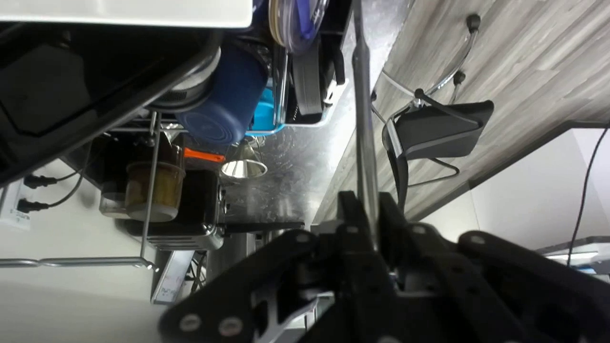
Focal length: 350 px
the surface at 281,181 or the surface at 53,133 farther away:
The surface at 281,181.
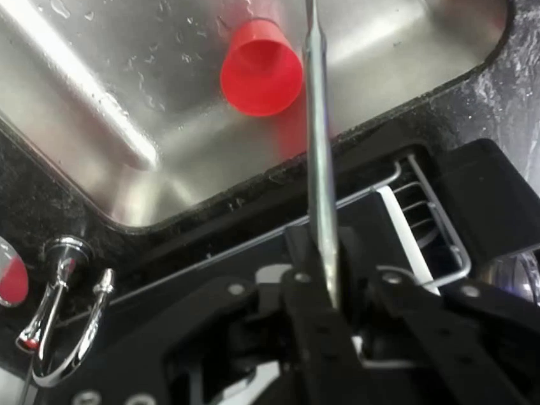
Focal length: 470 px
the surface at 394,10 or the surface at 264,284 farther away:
The surface at 394,10.
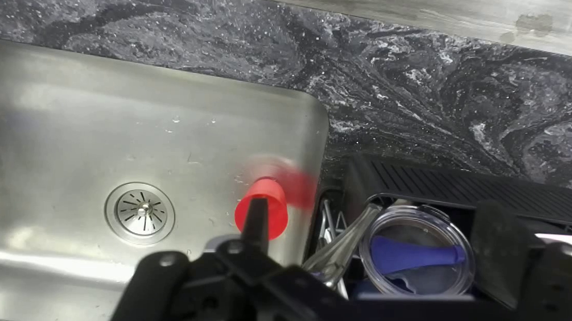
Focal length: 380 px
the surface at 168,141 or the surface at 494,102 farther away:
The surface at 168,141.
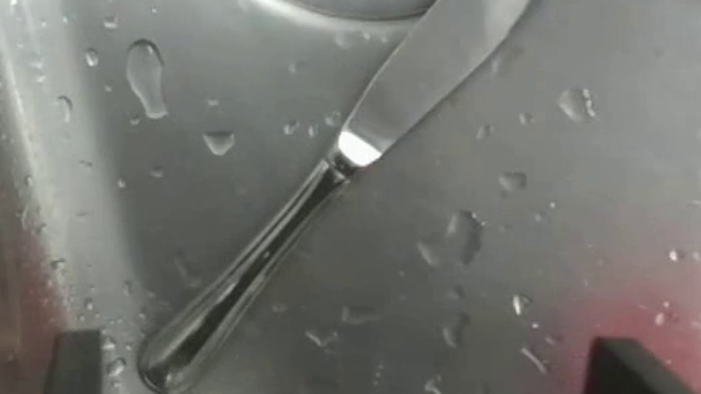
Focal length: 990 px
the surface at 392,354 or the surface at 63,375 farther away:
The surface at 392,354.
